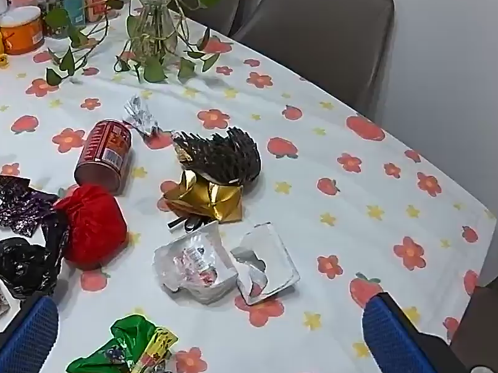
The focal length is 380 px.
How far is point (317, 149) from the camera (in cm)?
61.2
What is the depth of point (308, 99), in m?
0.703
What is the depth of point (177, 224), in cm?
47.5
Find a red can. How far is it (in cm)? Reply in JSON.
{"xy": [102, 163], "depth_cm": 46.5}
